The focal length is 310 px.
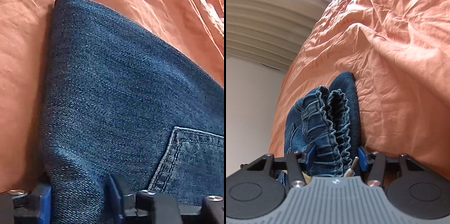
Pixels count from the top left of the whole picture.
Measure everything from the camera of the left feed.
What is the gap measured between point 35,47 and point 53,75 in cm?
2.1

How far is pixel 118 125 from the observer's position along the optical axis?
0.561 feet

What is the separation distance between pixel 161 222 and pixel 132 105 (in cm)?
10.5

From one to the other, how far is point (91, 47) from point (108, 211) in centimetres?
9.6

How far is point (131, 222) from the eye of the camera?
0.104 meters

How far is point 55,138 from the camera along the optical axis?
0.144 meters

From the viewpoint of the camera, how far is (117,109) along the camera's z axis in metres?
0.174

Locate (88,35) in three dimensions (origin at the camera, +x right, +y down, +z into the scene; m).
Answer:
(-0.014, -0.046, 0.181)

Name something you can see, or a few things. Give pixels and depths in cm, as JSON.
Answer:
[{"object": "jeans", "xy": [124, 111], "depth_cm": 17.7}]

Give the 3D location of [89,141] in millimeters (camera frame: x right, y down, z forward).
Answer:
(-11, 15, 154)

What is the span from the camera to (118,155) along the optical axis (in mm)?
163

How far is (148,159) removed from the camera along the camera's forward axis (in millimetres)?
178

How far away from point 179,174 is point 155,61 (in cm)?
7.8

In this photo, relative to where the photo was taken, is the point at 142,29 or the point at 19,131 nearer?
the point at 19,131

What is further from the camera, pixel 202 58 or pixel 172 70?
pixel 202 58

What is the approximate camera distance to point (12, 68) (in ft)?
0.490

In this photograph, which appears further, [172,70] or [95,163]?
[172,70]

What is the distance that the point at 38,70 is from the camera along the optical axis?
16.3 cm
